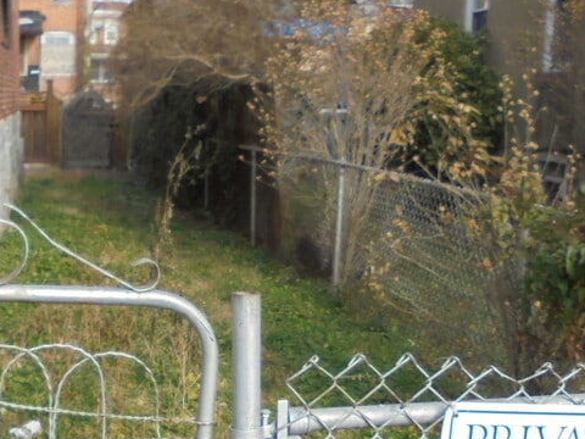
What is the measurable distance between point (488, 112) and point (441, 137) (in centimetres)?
197

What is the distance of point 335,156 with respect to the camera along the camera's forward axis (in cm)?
1003

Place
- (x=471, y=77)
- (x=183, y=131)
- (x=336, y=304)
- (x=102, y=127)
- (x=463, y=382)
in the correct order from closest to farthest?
1. (x=463, y=382)
2. (x=336, y=304)
3. (x=471, y=77)
4. (x=183, y=131)
5. (x=102, y=127)

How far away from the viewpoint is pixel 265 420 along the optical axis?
2023mm

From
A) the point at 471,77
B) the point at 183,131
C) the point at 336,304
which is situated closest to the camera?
the point at 336,304

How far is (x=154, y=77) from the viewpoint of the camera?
49.0ft

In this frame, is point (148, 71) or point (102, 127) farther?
point (102, 127)

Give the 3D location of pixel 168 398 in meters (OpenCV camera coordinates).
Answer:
(-0.61, 0.88, 5.39)

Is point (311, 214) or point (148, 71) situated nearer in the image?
point (311, 214)

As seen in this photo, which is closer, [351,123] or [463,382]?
[463,382]

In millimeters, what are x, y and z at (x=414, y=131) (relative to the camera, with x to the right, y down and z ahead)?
(1105, -795, 10313)

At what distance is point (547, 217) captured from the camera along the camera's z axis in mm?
4800

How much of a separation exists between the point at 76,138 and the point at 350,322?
2146 cm

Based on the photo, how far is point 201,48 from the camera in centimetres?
1373

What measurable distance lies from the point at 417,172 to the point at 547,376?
7.18 m

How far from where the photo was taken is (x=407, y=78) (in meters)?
9.62

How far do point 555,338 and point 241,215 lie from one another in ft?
30.5

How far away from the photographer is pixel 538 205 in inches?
197

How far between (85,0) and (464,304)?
3989 centimetres

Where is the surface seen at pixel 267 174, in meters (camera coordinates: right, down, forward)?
(-0.28, -0.49, 12.38)

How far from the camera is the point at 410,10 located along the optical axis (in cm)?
1321

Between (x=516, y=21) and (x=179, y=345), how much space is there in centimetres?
944

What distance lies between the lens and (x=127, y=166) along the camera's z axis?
23693mm
